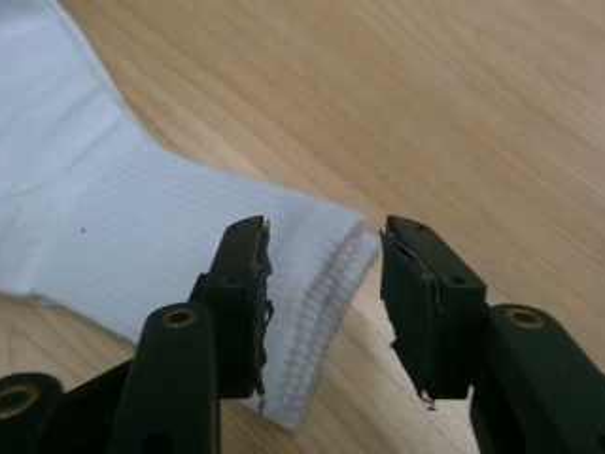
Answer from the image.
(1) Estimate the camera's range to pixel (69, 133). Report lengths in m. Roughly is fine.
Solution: About 0.17m
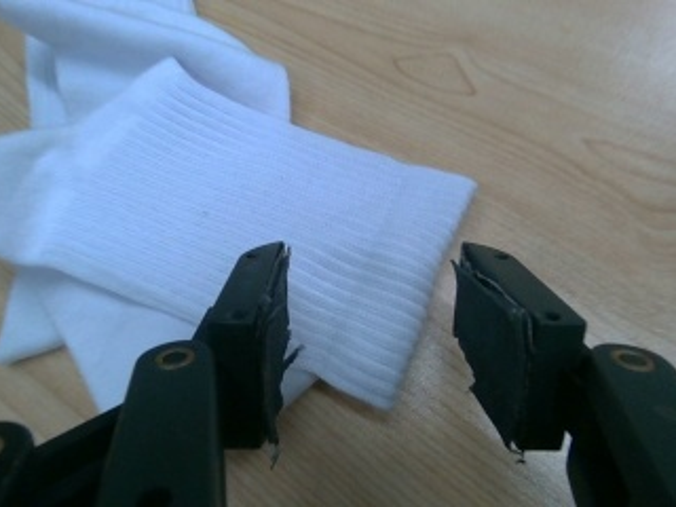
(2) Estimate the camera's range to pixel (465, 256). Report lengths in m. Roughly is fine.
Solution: About 0.10m
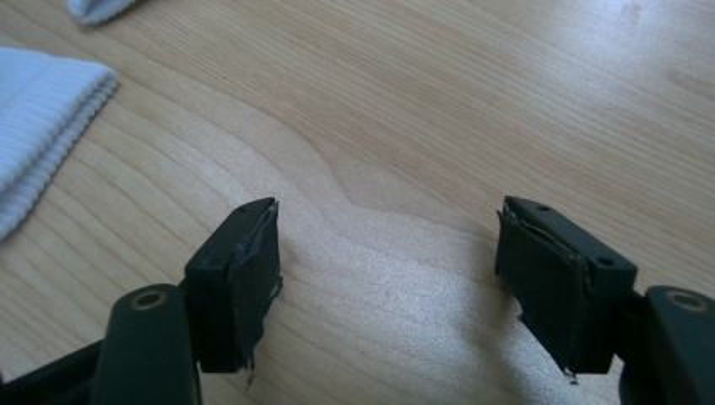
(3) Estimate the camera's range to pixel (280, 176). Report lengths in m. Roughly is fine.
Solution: About 0.12m
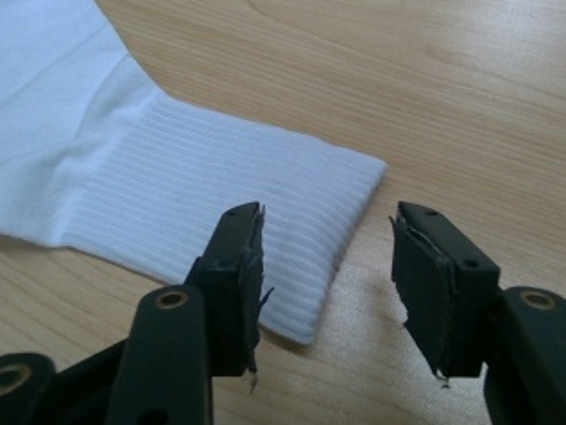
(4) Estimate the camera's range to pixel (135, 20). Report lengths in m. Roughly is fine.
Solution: About 0.20m
